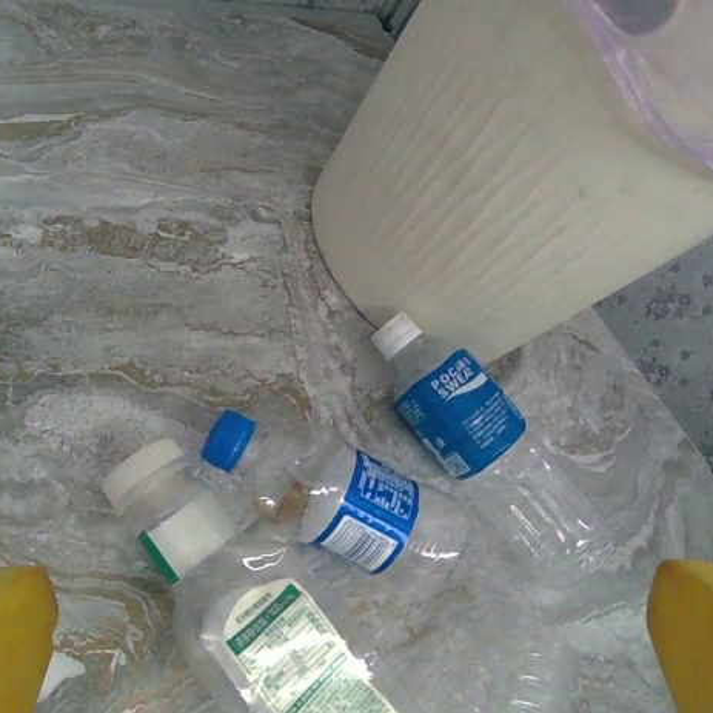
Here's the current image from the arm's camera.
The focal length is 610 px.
> Name the object, the white cap seen at (x=399, y=331) or the blue-capped bottle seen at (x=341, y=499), that is farther from the gripper's fingertips. Return JSON.
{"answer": "white cap"}
> Taking the blue cap seen at (x=228, y=439) as the starting point, is the white cap seen at (x=399, y=331) up or down in the frame? Return JSON.
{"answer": "up"}
> Does the blue cap seen at (x=228, y=439) appear to the right of the jaws? Return JSON.
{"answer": false}
